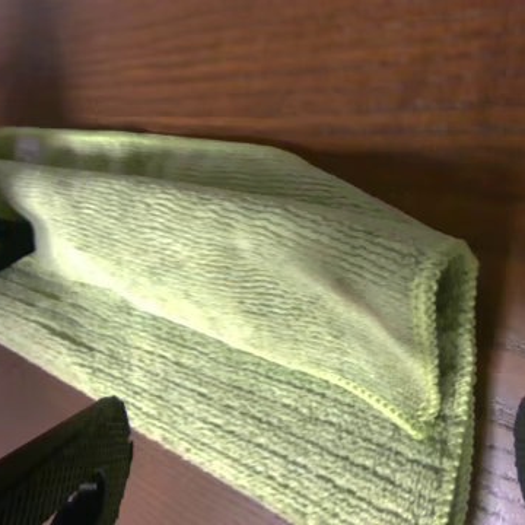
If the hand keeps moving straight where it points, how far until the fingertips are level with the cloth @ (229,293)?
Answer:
6.1 cm
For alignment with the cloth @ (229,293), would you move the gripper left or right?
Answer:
left
